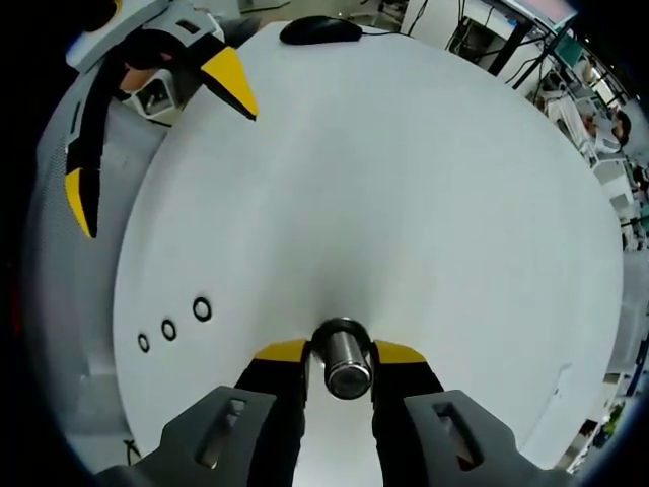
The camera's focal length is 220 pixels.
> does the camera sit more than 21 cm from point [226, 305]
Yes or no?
No
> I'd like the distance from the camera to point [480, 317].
13.9 cm
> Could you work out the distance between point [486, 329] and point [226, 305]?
20.6 cm
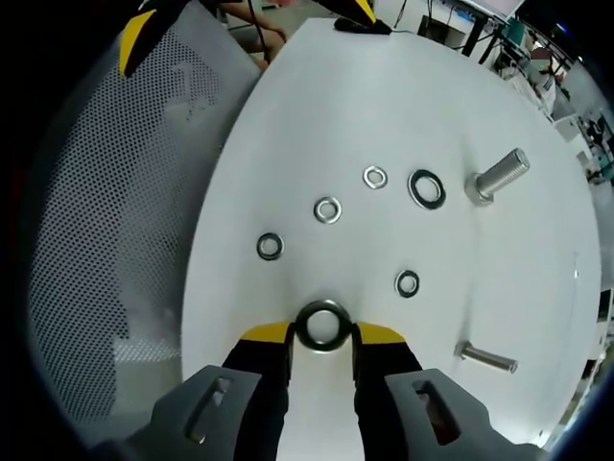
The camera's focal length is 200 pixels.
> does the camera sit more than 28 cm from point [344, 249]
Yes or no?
No
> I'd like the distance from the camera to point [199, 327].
12.0 cm
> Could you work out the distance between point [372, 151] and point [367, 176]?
2.5 cm
